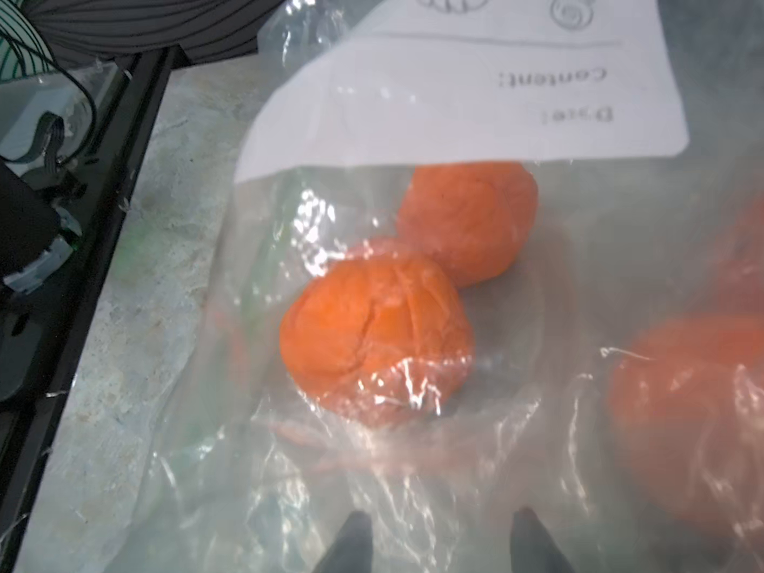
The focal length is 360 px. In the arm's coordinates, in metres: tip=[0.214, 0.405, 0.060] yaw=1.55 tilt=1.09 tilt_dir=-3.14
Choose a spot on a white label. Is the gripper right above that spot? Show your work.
White label: at (450, 79)
Going straight down, the gripper lands at: (441, 550)
Offset right in the image ≈ 0.006 m
Offset up in the image ≈ 0.071 m
Image right, in the arm's axes = (cos(yaw), sin(yaw)) = (cos(1.55), sin(1.55)) = (0.021, 1.000)
Image up, in the arm's axes = (-sin(yaw), cos(yaw)) = (-1.000, 0.021)
Move = offset right × image right + offset up × image up = 0.006 × (0.021, 1.000) + 0.071 × (-1.000, 0.021) = (-0.071, 0.007) m
Target = tip + move = (0.214, 0.405) + (-0.071, 0.007) = (0.143, 0.412) m
Distance to move = √((-0.071)² + 0.007²) = 0.071 m
Lined up (within 0.02 m)? 0.071 ≥ 0.02, so no
